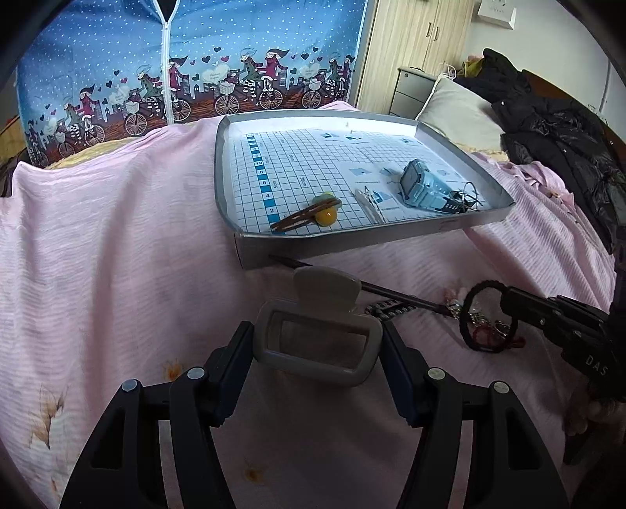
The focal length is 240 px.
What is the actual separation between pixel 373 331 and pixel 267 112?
0.325 m

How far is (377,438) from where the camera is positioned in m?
0.099

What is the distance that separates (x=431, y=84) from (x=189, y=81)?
988 millimetres

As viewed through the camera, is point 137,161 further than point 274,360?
Yes

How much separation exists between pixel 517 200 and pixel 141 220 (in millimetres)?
521

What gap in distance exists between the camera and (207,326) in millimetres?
130

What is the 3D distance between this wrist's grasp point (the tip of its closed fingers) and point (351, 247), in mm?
76

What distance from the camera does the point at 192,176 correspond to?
0.704 feet

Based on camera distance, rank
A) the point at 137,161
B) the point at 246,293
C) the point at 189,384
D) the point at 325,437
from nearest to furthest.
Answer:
the point at 189,384 < the point at 325,437 < the point at 246,293 < the point at 137,161

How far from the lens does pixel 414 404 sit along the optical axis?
63 mm

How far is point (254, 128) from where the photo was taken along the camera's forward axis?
0.977ft

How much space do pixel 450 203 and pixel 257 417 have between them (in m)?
0.251

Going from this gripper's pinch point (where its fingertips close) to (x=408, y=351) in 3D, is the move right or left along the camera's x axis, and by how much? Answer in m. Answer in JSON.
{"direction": "right", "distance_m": 0.038}

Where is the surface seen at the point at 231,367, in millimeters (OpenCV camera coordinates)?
(-31, 39, 80)

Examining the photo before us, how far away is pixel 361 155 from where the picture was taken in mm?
290

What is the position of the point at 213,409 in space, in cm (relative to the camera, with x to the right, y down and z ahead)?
(-3.2, 4.6, 6.1)

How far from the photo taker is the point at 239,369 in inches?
3.43

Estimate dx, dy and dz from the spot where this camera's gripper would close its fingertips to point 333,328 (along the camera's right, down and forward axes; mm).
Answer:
(9, -3, -17)

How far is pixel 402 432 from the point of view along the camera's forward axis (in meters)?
0.101

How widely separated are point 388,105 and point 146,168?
4.041 feet

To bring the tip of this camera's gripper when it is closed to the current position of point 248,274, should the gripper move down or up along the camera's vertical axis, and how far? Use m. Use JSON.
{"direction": "up", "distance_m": 0.027}

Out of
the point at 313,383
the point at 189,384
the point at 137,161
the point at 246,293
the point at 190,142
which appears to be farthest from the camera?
the point at 190,142

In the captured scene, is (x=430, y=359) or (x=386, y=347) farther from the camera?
(x=430, y=359)

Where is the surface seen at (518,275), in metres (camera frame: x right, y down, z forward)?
(0.223, 0.013, 0.192)

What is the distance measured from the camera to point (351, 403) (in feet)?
0.372

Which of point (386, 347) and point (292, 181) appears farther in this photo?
point (292, 181)

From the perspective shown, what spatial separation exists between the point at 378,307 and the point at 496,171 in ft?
1.376
